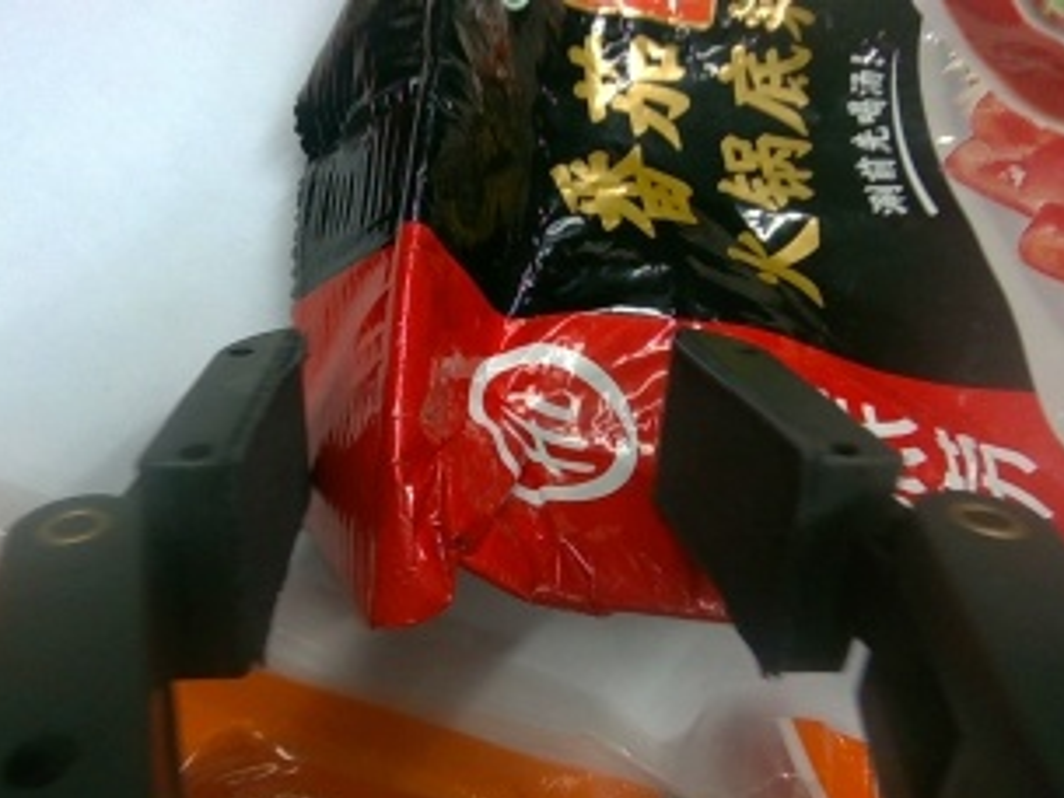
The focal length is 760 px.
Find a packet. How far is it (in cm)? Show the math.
Location: (614, 173)
Edges: (295, 310), (1013, 316)
Size in the image = √((1013 − 295)² + (316 − 310)²) = 718 px
Actual size ≈ 11.3 cm
Distance = focal length × actual size / size in the image = 760 × 11.3 / 718 = 12.0 cm
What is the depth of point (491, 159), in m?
0.118
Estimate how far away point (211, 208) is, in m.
0.134
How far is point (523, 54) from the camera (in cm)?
13.2
